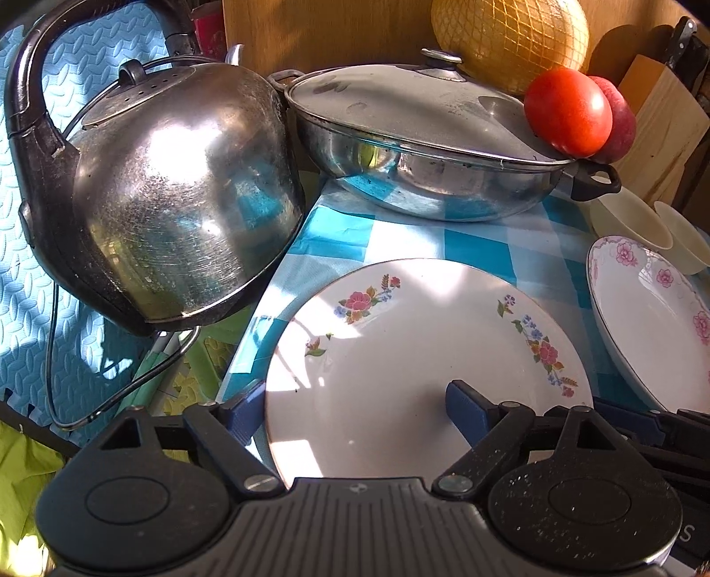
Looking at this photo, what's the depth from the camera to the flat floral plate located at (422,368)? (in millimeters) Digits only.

168

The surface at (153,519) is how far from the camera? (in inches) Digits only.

1.7

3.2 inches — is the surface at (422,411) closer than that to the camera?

Nope

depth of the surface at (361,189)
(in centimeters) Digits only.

23.4

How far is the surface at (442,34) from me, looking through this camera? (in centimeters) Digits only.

21.3

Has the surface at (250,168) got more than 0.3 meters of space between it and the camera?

Nope

